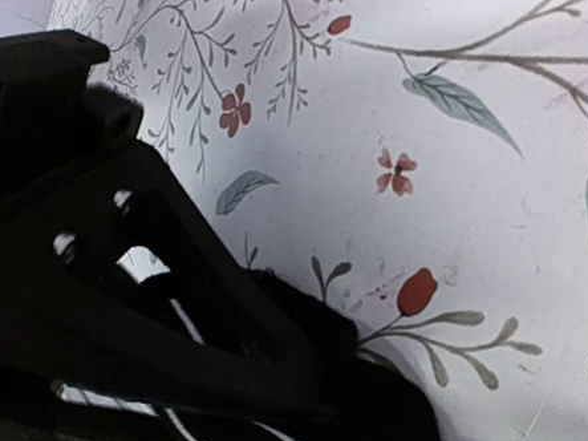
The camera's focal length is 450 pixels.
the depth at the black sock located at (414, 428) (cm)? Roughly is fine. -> 8 centimeters
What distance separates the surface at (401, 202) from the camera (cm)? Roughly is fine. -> 9 centimeters
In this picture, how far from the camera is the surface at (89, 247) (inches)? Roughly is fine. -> 4 inches
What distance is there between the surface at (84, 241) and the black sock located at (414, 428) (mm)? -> 78 millimeters
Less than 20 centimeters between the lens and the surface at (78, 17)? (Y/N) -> N
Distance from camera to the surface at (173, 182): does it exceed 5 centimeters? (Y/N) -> Y
